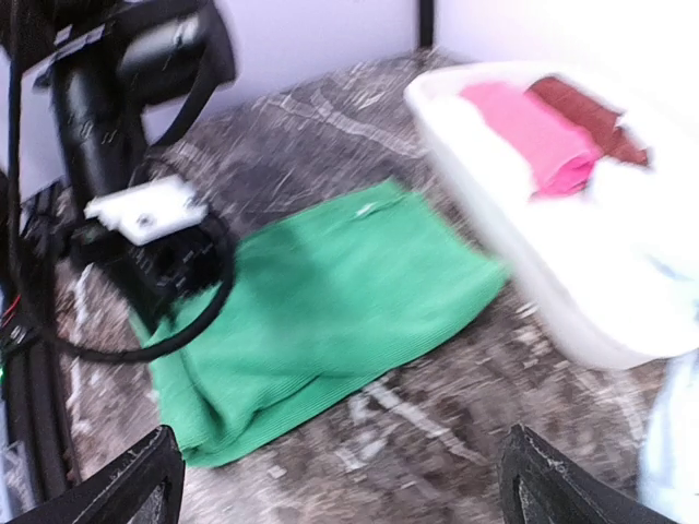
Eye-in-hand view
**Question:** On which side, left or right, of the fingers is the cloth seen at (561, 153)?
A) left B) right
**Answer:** B)

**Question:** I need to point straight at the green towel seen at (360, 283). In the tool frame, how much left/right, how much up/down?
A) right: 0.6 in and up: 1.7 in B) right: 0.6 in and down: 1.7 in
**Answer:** B)

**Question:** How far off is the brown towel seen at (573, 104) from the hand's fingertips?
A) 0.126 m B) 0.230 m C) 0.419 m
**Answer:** C)

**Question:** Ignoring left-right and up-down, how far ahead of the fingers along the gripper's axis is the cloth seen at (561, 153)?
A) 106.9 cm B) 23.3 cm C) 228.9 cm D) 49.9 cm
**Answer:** B)

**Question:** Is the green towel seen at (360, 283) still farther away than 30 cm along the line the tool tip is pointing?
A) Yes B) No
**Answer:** B)

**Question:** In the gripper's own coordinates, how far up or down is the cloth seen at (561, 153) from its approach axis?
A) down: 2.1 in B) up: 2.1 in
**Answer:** B)

